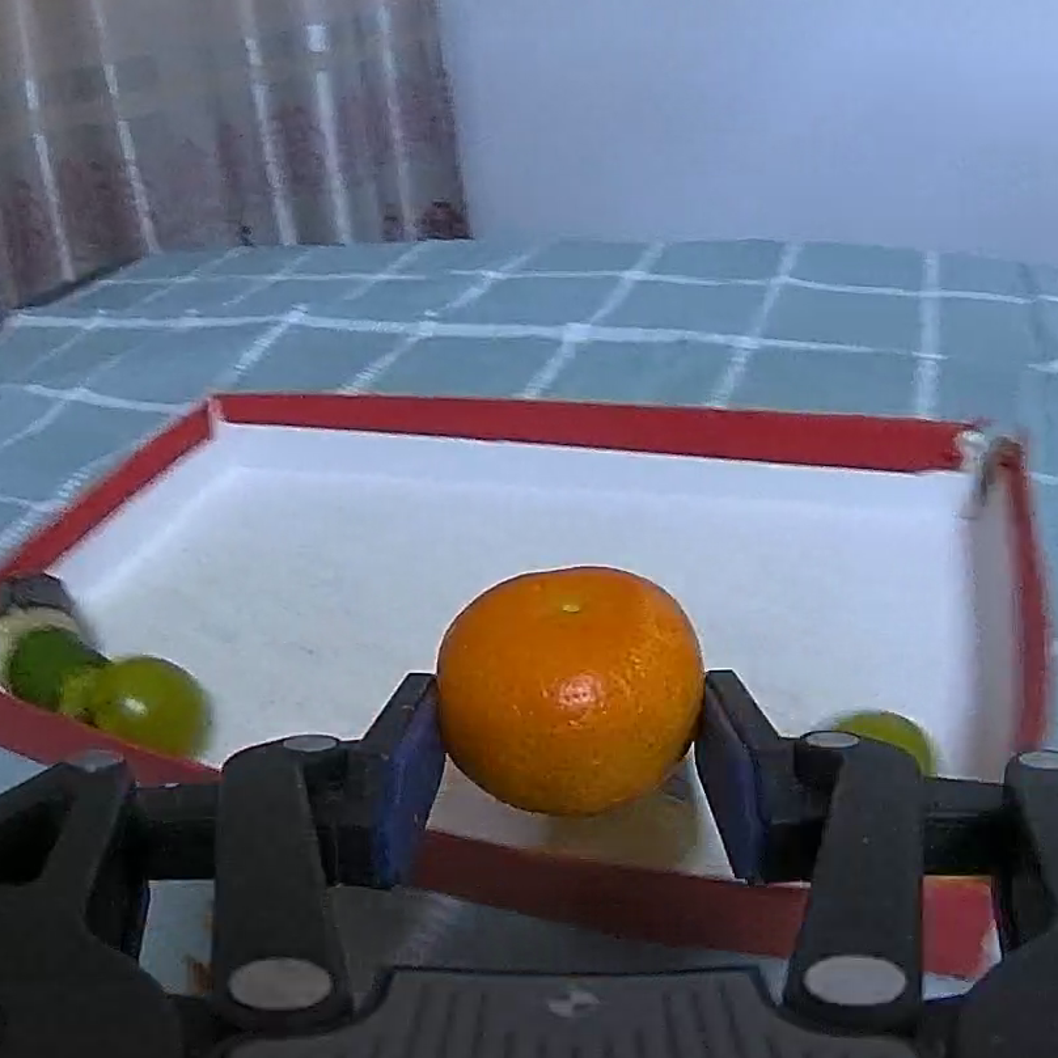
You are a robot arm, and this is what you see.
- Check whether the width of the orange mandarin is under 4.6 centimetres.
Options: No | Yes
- Yes
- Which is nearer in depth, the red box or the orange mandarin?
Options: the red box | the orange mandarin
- the orange mandarin
